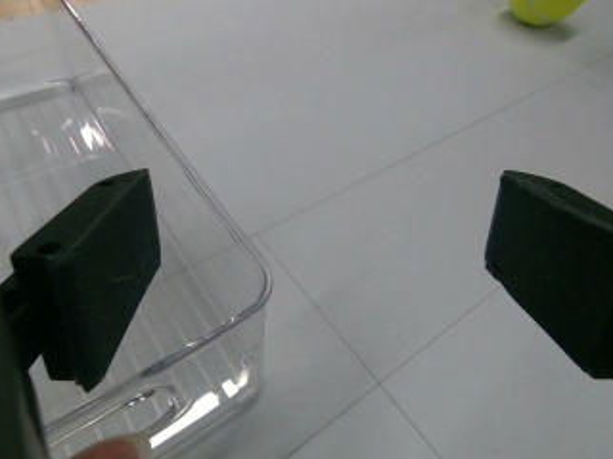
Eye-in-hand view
What's the distance from my viewpoint to the spot at (257, 119)? Answer in cm. A rough figure will do. Leave out the unit.
27

Compare the depth of the spot at (219, 129) and the spot at (173, 373). Which is farther?
spot at (219, 129)

Is the spot at (223, 62) out past 20 centimeters from the camera? Write 1 for yes and 0 for no.
1

which one is more distant the spot at (566, 150) or the spot at (123, 366)
spot at (566, 150)

So how far is the spot at (173, 373) from the spot at (257, 119)? Answer in cm. A rough figure will do. Leave out the unit.
17

Work out how far the spot at (223, 62) is from the spot at (380, 404). Answer in cm. A rough figure will do. Leave out the unit.
26

Work out how far the spot at (380, 404) is from the camera's viewpoint. Answer in cm. A rough figure will do. Leave out the unit.
16

How far do you reckon the spot at (566, 150) is from the spot at (219, 129)? Answer in cm. A rough figure will do. Leave out the unit.
23

